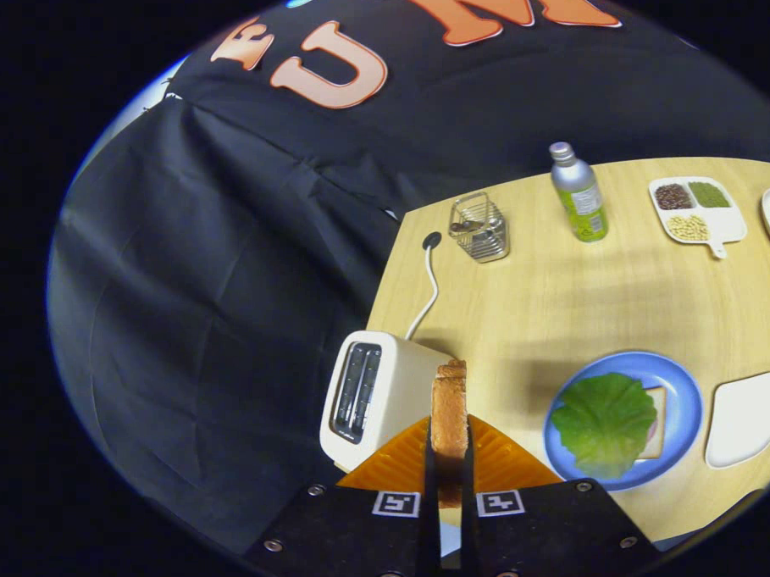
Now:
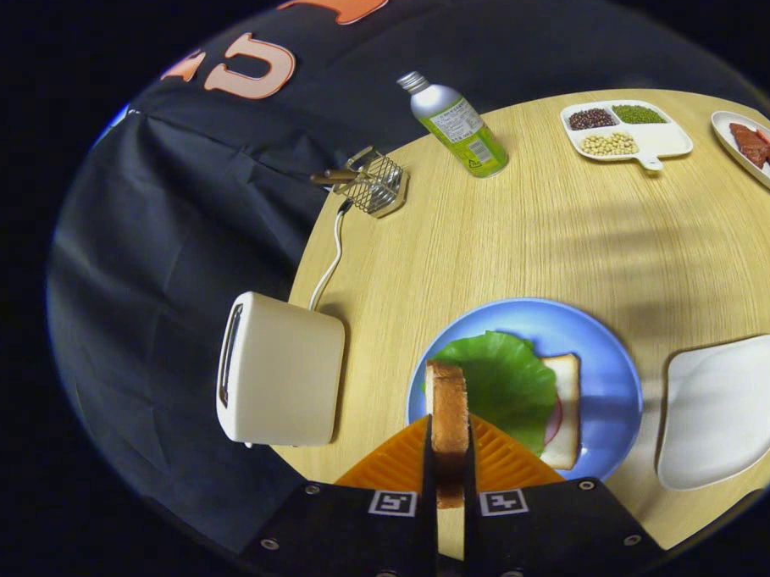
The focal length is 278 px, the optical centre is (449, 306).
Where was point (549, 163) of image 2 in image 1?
[642, 238]
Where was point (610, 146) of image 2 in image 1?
[689, 229]
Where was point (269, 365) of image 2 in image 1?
[408, 401]
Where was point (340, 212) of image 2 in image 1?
[427, 246]
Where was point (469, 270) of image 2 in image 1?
[585, 324]
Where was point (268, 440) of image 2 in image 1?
hidden
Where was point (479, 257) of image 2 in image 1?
[592, 314]
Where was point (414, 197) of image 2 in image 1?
[519, 249]
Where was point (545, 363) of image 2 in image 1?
[647, 393]
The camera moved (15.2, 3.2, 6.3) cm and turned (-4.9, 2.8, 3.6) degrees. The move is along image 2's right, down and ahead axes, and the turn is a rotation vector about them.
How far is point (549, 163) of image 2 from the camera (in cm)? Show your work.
In image 1: (642, 238)
Lens distortion: too large to triangulate
Estimated depth ≈ 29.2 cm
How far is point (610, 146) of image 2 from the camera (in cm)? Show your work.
In image 1: (689, 229)
Lens distortion: too large to triangulate
Estimated depth ≈ 23.3 cm
